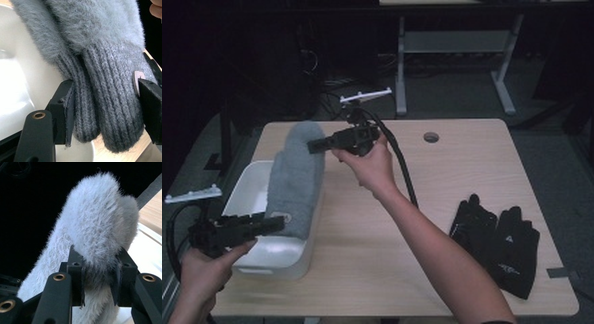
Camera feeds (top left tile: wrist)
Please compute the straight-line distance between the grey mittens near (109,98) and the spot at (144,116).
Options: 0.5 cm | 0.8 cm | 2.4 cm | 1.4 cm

2.4 cm

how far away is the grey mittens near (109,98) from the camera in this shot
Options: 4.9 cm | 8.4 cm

8.4 cm

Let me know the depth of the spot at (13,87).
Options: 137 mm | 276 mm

276 mm

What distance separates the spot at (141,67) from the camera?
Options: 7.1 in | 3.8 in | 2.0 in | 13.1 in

3.8 in

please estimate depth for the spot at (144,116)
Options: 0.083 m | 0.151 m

0.083 m

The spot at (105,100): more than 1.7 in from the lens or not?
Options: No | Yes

Yes

